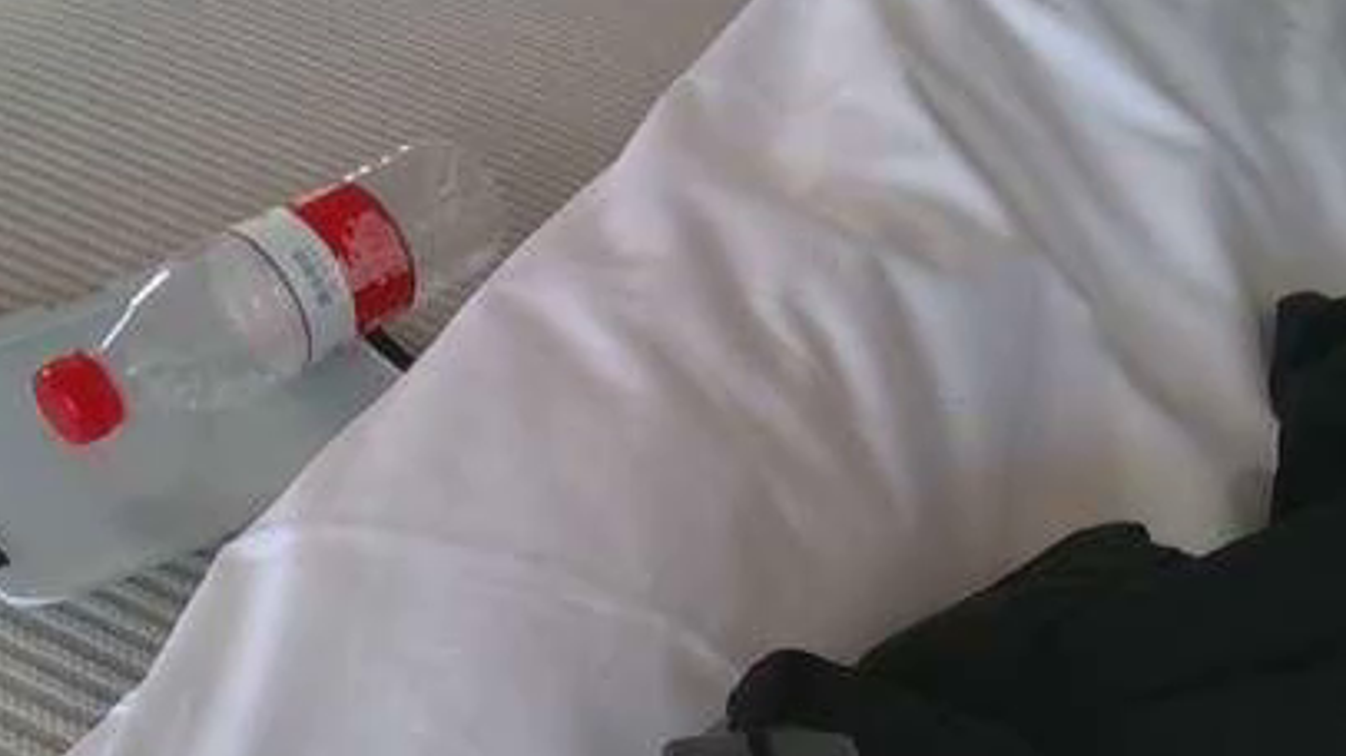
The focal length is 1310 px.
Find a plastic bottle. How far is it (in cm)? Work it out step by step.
Position in the image: (260, 293)
Opposite edges: (44, 418), (489, 182)
Span in the image = sqrt((489 - 44)^2 + (418 - 182)^2) = 504 px
Actual span ≈ 21.1 cm
Distance = focal length * actual span / span in the image = 1310 * 21.1 / 504 = 54.8 cm
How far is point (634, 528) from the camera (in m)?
0.280
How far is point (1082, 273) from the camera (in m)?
0.422
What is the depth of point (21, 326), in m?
0.521
